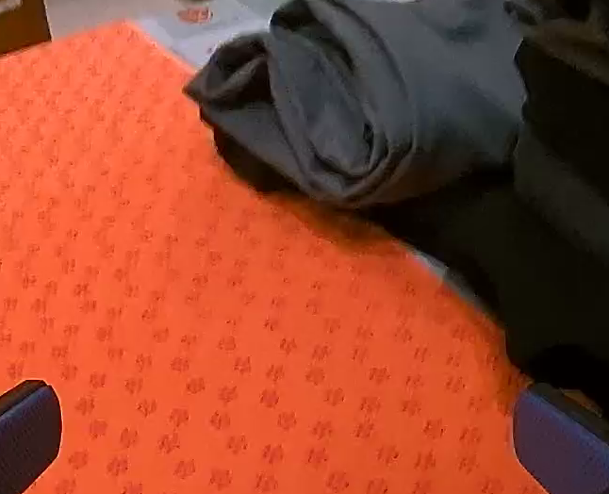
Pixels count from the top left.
1. Need depth of point (36, 254) from the camera.
Approximately 45.9 centimeters.
2. Tell me how far into the scene point (405, 428) sits, measured from the camera.
Approximately 34.8 centimeters.
3. What's the z-distance of point (173, 83) from the camera?
Approximately 64.8 centimeters.
4. Straight-line distance, point (327, 400) to point (545, 291)?
Approximately 12.5 centimeters.
5. By how much does the camera's distance to point (545, 291) exceed its distance to point (534, 399)?
Approximately 21.3 centimeters.
